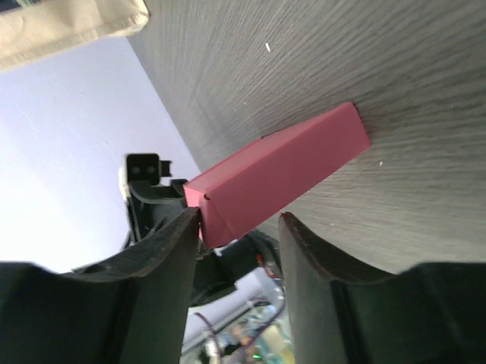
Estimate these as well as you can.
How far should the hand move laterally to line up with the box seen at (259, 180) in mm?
right by 10 mm
